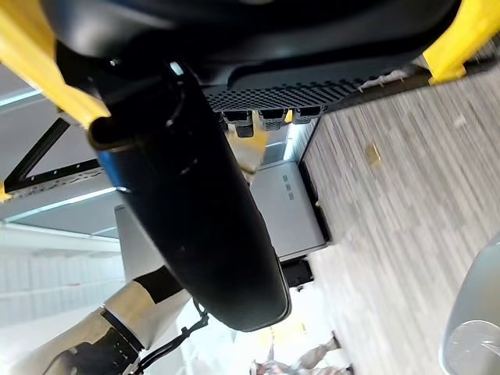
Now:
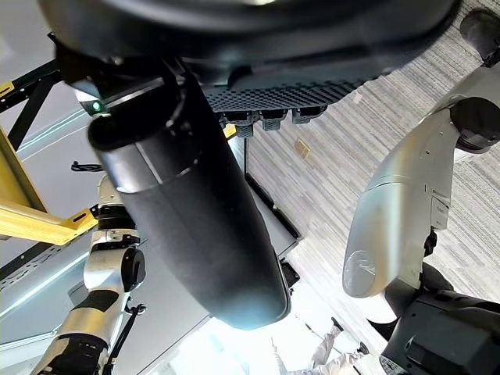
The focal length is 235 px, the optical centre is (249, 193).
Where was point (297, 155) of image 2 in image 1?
[363, 160]
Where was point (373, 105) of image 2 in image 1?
[474, 134]
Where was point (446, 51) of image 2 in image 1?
out of view
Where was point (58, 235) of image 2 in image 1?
hidden
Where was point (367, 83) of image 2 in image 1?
[478, 108]
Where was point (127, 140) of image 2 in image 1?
on the gripper
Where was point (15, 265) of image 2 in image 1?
[96, 164]
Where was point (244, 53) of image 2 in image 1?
on the gripper
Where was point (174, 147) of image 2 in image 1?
on the gripper
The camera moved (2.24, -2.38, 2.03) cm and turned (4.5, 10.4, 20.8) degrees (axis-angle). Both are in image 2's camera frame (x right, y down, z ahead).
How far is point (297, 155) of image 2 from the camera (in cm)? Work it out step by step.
In image 1: (363, 160)
Lens distortion: small
With the camera's turn undone = (363, 160) rotated by (-4.5, -10.4, -20.8) degrees = (300, 152)
Shift in x = 300 - 297 = 3 px, too small to triangulate
Depth ≈ 152.4 cm
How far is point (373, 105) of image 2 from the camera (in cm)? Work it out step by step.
In image 1: (474, 134)
Lens distortion: small
With the camera's turn undone = (474, 134) rotated by (-4.5, -10.4, -20.8) degrees = (375, 102)
Shift in y = 102 - 105 = -3 px, too small to triangulate
Depth ≈ 85.3 cm
